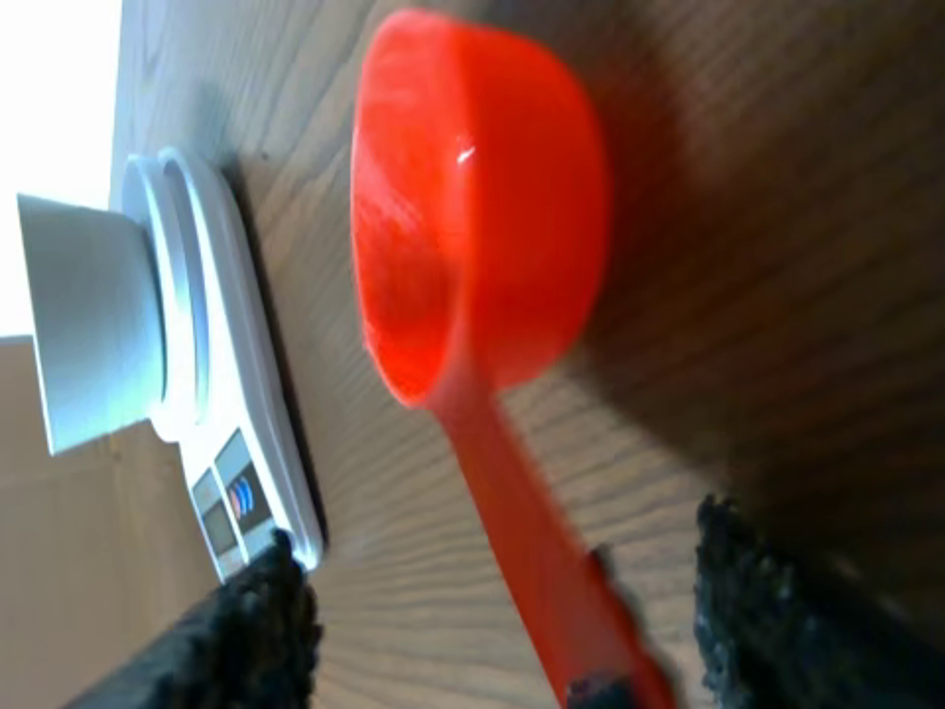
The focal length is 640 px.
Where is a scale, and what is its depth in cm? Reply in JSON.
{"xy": [154, 345], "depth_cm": 27.5}
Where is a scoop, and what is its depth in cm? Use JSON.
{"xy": [481, 184], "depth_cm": 9.2}
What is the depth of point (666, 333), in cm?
10.8
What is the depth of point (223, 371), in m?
0.266
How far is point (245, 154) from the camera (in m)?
0.281
